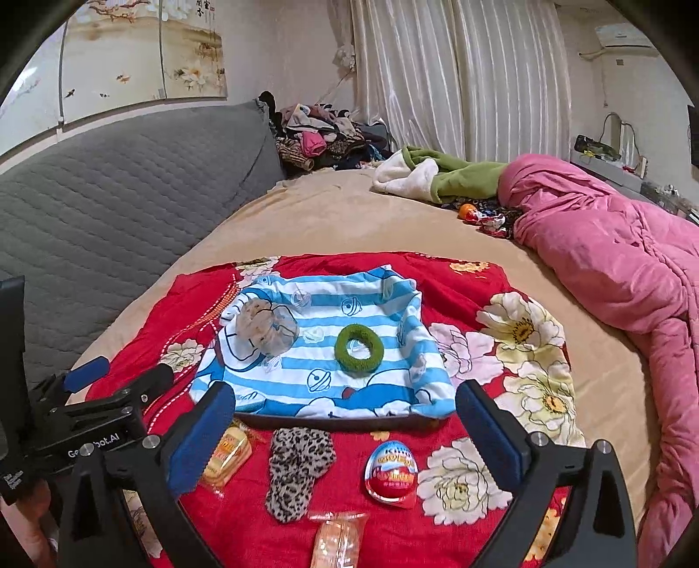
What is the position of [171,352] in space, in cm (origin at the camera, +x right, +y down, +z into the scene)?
(-31.8, 8.5, 40.6)

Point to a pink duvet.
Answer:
(612, 245)

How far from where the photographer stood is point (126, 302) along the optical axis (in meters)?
0.605

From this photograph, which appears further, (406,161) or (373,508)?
(406,161)

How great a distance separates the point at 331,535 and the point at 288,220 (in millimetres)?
883

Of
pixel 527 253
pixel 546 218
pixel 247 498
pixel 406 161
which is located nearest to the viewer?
pixel 247 498

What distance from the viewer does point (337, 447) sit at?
0.278 meters

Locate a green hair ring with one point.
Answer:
[359,348]

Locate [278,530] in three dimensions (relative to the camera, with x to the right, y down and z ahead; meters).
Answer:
(-0.070, 0.227, 0.194)

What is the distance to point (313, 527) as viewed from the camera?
0.642 feet

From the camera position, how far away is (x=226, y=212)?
1.070 m

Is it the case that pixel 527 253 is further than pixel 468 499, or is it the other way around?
pixel 527 253

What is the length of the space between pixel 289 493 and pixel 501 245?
703mm

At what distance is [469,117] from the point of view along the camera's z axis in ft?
5.976

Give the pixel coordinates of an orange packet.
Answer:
(339, 542)

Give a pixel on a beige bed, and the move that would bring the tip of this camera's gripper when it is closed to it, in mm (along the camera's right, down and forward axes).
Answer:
(332, 210), offset (-52, -376, 787)

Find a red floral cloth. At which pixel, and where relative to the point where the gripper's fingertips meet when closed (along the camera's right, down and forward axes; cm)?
(459, 280), offset (19.2, -8.0, 30.4)

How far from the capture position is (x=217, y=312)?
49.0 cm

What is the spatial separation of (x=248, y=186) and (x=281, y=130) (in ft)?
2.323

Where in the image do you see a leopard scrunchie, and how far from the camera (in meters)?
[297, 468], 0.235 meters

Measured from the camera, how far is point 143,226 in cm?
66.8

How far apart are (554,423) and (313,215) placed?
0.883m

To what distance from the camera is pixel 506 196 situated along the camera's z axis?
0.649 m
